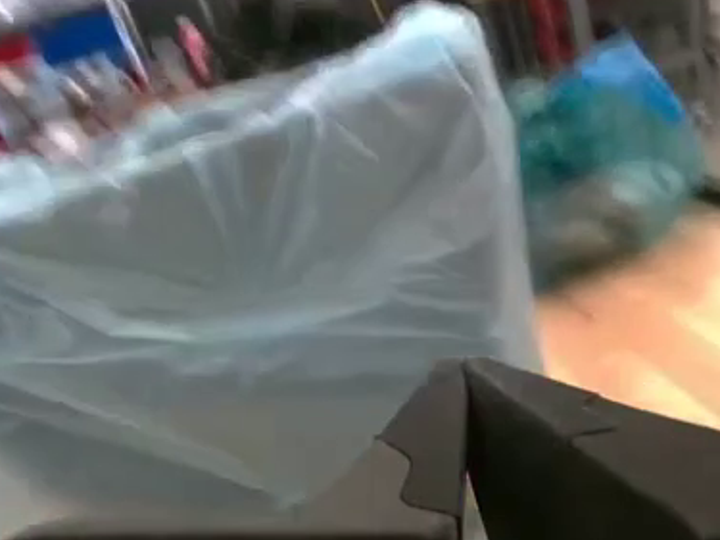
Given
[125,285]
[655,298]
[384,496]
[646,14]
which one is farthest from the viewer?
[646,14]

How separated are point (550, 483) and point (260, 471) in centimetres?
13.1

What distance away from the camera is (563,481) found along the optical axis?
0.062m

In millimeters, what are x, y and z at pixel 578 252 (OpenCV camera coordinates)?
(185, -15, 513)

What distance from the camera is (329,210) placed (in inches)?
6.68

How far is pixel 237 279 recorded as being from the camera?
0.171 metres

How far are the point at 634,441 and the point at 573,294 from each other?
462 mm

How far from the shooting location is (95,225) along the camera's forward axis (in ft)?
0.540

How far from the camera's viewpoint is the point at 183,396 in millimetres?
172

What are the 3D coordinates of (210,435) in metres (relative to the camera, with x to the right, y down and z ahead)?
(-0.042, 0.046, 0.176)

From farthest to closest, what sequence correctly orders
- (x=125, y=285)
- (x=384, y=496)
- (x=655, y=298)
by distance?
1. (x=655, y=298)
2. (x=125, y=285)
3. (x=384, y=496)

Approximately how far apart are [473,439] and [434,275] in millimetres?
90

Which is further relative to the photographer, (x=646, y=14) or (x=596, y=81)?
(x=646, y=14)

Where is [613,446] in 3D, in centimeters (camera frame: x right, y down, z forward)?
(2.5, 1.8, 6.0)

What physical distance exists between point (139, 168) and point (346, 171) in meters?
0.054

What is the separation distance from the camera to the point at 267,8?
0.585 meters

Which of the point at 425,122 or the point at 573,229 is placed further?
the point at 573,229

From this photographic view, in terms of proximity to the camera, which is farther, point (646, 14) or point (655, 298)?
point (646, 14)

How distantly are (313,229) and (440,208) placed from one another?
0.116ft

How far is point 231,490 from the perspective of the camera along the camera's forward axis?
18.2 centimetres

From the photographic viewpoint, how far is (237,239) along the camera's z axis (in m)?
0.170

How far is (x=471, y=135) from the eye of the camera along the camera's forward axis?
6.64 inches

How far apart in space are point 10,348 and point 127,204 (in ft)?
0.158
